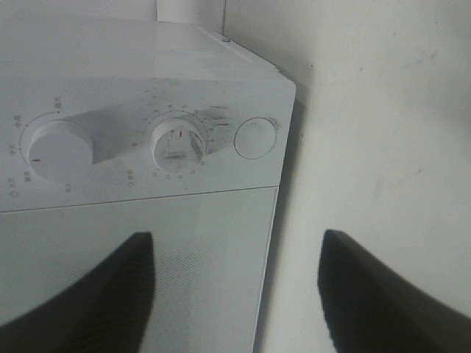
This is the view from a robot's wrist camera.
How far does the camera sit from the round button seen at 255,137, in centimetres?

28.8 centimetres

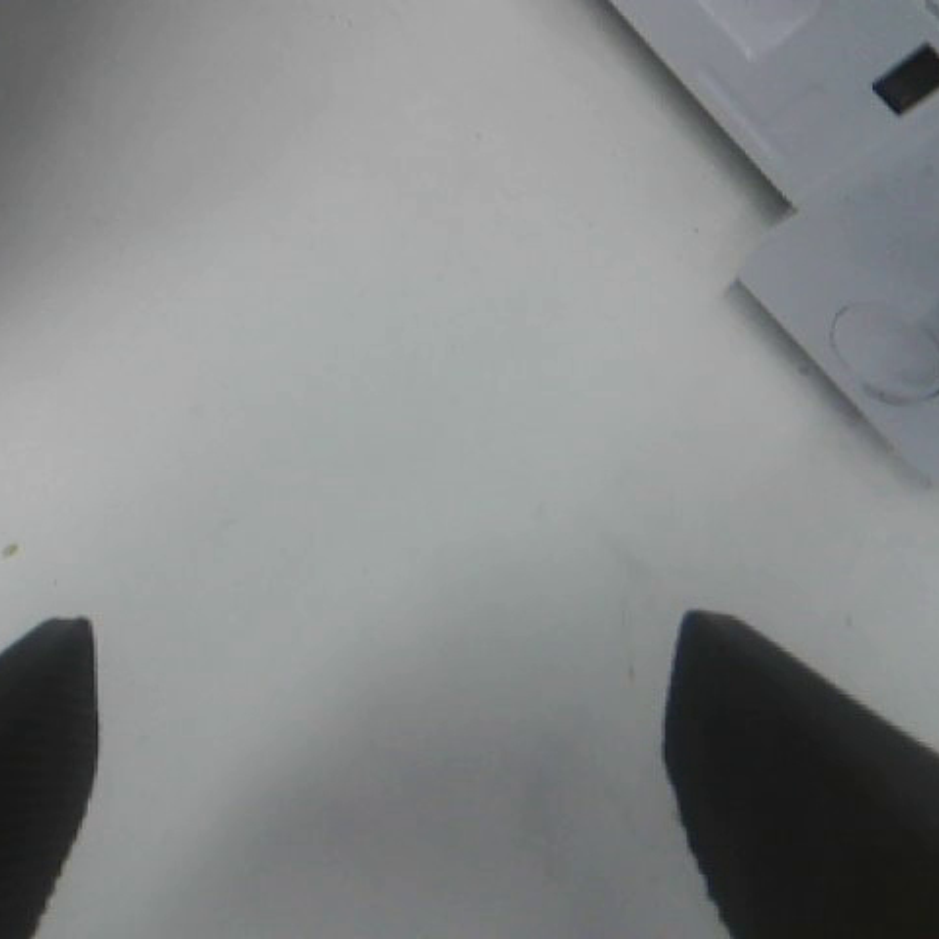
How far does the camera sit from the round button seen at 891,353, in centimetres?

28.6 centimetres

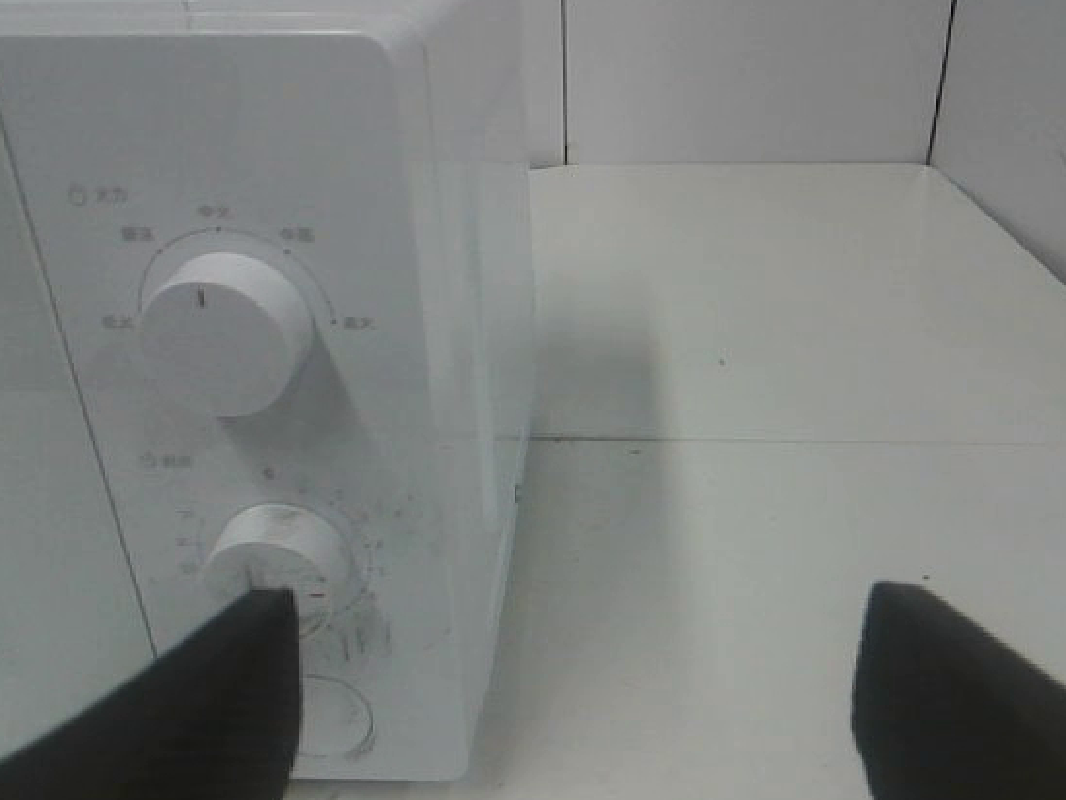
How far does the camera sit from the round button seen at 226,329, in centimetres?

23.0 centimetres

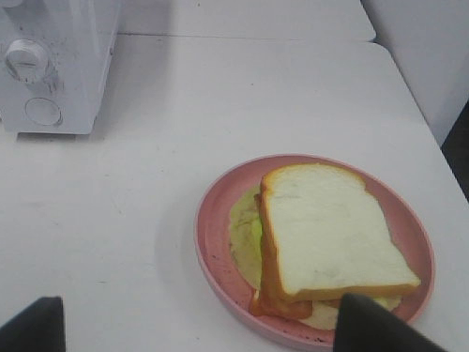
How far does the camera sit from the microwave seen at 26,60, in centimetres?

42.8 centimetres

